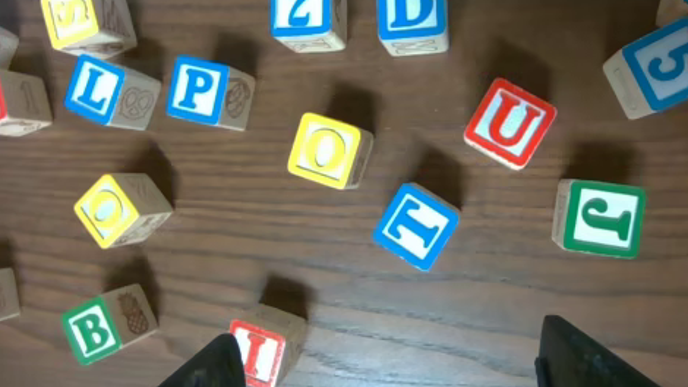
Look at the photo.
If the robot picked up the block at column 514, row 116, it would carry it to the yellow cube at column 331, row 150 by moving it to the left in the frame.
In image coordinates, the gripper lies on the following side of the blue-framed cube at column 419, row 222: left.
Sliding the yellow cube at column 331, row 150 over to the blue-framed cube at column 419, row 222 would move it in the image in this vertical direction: down.
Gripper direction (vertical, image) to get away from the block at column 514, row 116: down.
